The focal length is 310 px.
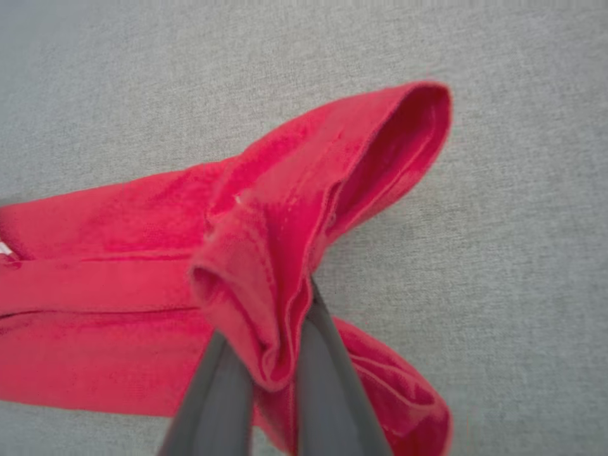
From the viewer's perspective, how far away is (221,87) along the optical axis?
19.2cm

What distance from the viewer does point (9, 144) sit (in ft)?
0.728

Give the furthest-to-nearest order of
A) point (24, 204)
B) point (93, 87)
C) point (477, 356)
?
1. point (93, 87)
2. point (24, 204)
3. point (477, 356)

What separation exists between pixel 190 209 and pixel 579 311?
0.180 meters

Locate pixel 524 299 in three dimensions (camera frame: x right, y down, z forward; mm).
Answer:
(91, 30, 139)

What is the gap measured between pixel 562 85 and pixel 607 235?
0.073 meters

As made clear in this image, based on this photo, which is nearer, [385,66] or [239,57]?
[385,66]

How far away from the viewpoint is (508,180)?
0.491ft

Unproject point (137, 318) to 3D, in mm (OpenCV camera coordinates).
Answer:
(-92, 50, 161)

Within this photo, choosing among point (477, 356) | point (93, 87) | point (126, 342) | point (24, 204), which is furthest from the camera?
point (93, 87)

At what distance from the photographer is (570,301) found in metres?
0.136

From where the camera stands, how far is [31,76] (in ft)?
0.797

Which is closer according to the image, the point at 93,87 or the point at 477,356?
the point at 477,356

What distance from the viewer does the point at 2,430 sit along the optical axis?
0.176 meters

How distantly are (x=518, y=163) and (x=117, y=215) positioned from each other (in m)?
0.208

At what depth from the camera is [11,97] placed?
0.241 m

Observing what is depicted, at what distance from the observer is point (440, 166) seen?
0.156 metres

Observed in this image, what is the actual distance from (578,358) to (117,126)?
0.275 meters

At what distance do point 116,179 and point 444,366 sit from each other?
0.682 ft

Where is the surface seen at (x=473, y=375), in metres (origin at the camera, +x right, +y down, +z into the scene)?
(0.070, 0.061, 0.137)

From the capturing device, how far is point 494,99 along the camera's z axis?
16.0 cm

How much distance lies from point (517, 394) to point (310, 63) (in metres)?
0.191

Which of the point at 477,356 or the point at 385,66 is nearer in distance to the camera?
the point at 477,356
